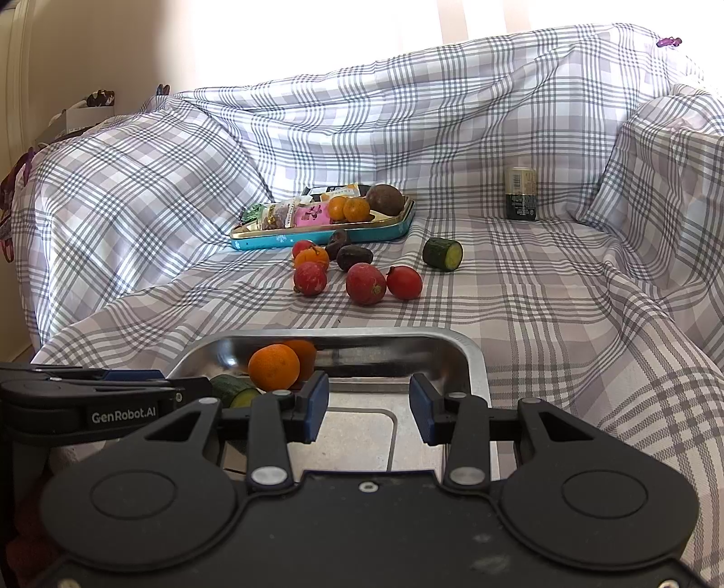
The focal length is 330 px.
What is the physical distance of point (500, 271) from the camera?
0.361 m

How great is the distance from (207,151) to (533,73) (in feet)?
2.103

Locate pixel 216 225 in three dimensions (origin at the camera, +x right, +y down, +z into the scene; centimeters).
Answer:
(-28.3, -13.3, 57.4)

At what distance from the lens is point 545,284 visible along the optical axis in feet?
1.062

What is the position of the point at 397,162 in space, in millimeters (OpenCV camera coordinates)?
(52, -257, 612)

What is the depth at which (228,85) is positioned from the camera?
63.3cm

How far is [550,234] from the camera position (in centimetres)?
44.8

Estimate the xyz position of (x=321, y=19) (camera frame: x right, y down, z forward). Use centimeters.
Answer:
(-10.3, -58.4, 52.8)

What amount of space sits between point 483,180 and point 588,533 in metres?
0.614

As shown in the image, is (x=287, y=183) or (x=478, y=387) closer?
(x=478, y=387)

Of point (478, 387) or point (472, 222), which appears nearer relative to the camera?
point (478, 387)

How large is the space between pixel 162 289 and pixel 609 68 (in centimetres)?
80.6

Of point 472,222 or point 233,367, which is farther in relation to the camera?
point 472,222

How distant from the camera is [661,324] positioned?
0.483 feet

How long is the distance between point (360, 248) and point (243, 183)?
1.334ft

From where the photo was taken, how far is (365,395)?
24.7cm

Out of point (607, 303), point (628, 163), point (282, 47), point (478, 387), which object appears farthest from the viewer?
point (282, 47)

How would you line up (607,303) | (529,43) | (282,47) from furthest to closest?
(282,47) > (529,43) > (607,303)

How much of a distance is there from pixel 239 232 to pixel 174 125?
33.5cm

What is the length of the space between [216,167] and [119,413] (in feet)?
2.044

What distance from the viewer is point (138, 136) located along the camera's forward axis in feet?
1.623

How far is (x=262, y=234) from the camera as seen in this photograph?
0.511m

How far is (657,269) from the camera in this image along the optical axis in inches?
11.90
